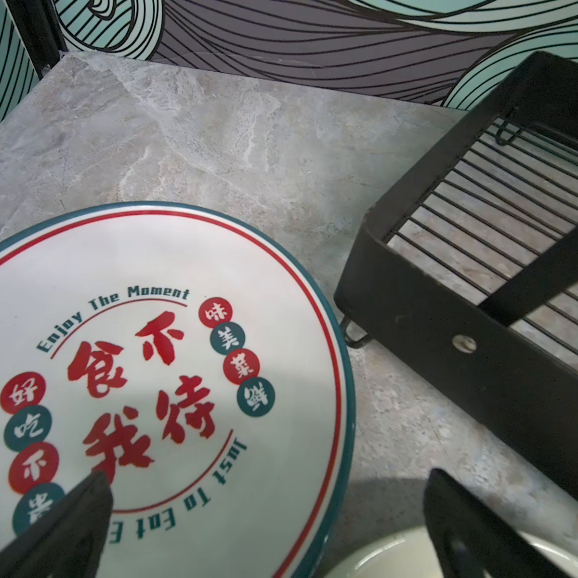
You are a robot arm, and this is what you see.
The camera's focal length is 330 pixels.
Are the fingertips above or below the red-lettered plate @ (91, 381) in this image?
below

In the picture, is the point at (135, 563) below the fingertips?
yes

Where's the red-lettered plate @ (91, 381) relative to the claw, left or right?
left

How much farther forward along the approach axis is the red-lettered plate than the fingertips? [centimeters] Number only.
6.1

